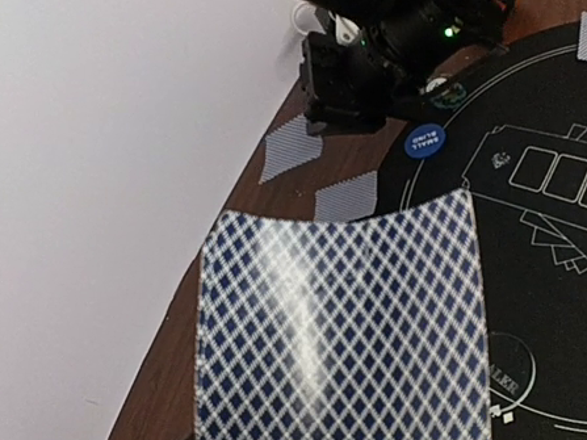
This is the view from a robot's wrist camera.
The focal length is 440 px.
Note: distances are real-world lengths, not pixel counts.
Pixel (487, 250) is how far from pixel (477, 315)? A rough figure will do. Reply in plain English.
Somewhere around 304 mm.

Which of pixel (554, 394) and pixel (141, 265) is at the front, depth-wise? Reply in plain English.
Pixel (554, 394) is closest.

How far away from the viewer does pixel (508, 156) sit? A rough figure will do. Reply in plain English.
Approximately 381 mm.

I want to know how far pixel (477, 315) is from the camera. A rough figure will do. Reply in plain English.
Its depth is about 74 mm.

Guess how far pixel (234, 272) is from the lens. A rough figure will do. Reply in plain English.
91 mm, roughly.

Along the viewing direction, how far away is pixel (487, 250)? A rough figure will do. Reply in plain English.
Approximately 347 mm.

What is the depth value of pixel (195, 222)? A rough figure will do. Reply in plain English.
I'd say 635 mm.

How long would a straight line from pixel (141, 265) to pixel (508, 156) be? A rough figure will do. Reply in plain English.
roughly 478 mm

